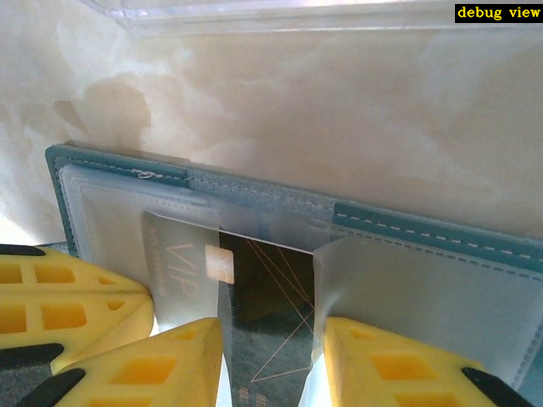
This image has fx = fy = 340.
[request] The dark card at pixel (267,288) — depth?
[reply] About 0.092 metres.
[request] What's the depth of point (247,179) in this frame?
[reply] About 0.088 metres.
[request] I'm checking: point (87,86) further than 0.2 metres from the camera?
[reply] No.
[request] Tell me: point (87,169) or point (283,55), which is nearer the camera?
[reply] Point (283,55).
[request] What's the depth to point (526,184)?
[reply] About 0.063 metres.
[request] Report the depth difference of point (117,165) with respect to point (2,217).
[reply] About -0.050 metres.
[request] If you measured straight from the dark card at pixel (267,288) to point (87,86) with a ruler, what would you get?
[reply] About 0.080 metres.
